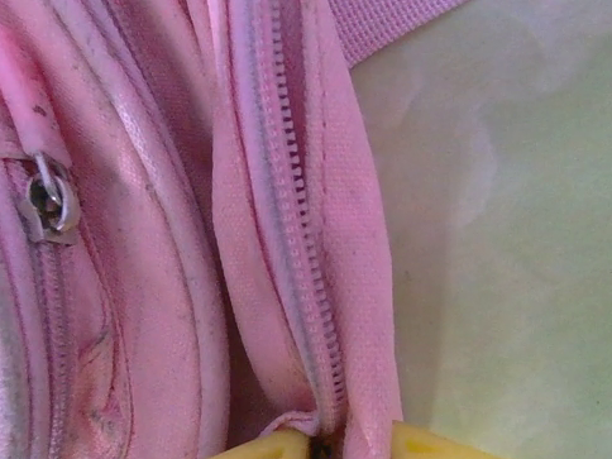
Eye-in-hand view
Depth estimate for pixel (486,372), please.
(A) 4.3 cm
(B) 2.0 cm
(C) 20.8 cm
(D) 9.5 cm
(D) 9.5 cm
Depth estimate for pixel (349,271), please.
(A) 16.0 cm
(B) 7.8 cm
(C) 3.8 cm
(D) 1.9 cm
(B) 7.8 cm
Depth estimate for pixel (396,129), please.
(A) 10.5 cm
(B) 17.4 cm
(A) 10.5 cm
Depth estimate for pixel (546,414), please.
(A) 9.0 cm
(B) 35.0 cm
(C) 17.7 cm
(D) 4.5 cm
(A) 9.0 cm
Depth estimate for pixel (507,157), please.
(A) 9.6 cm
(B) 17.1 cm
(A) 9.6 cm
Depth estimate for pixel (191,326), please.
(A) 1.9 cm
(B) 20.4 cm
(C) 4.2 cm
(D) 9.3 cm
(D) 9.3 cm
I'm wondering how far pixel (349,271) is from pixel (486,372).
(A) 4.0 cm
(B) 5.8 cm
(A) 4.0 cm
Estimate depth: pixel (299,209).
(A) 15.0 cm
(B) 7.7 cm
(C) 29.0 cm
(D) 56.4 cm
(B) 7.7 cm
